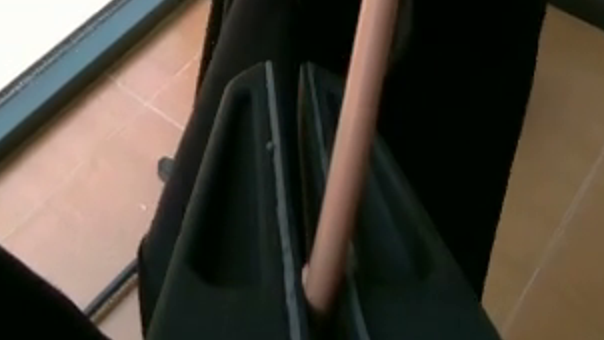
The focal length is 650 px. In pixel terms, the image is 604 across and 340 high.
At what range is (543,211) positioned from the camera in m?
1.306

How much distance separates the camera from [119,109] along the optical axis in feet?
4.546

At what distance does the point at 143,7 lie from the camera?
1489 mm

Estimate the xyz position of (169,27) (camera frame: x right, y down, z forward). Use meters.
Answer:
(-0.319, -0.341, 1.510)

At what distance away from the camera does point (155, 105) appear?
1396 millimetres

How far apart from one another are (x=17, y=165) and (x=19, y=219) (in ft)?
0.421

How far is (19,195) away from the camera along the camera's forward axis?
4.167 ft

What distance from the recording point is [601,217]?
1.304 m

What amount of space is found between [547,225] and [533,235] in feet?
0.125

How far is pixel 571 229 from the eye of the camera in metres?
1.289

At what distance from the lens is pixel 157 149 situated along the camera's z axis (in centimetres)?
134.0

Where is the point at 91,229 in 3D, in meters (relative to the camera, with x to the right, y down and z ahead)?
(-0.409, 0.113, 1.240)

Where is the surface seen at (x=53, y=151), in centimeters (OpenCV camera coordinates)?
(-52.3, -4.0, 132.5)

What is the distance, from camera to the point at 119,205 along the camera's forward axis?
1.271 m
